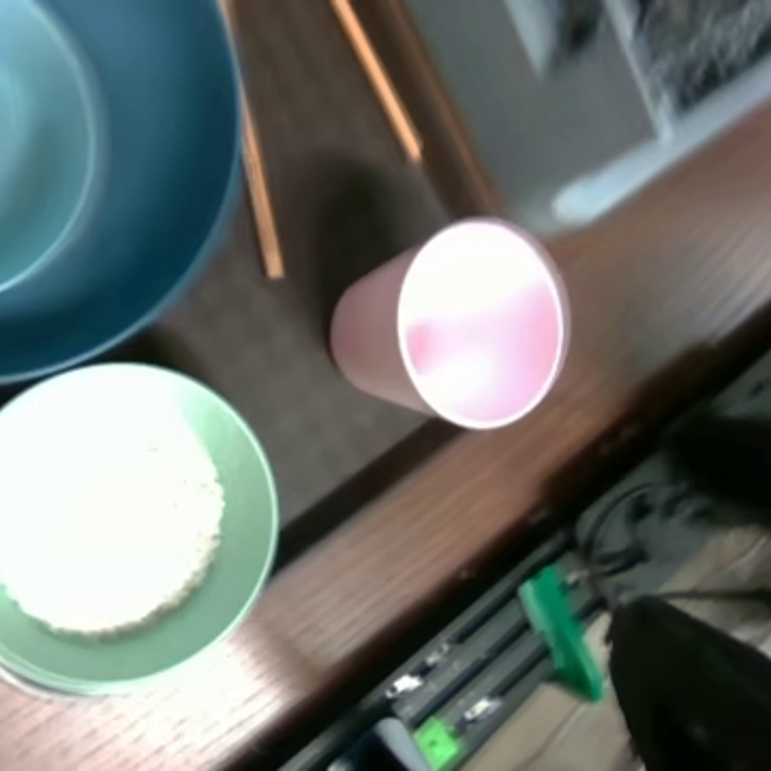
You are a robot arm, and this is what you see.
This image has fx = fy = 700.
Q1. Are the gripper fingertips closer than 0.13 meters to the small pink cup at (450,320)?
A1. no

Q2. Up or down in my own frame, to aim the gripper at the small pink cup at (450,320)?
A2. down

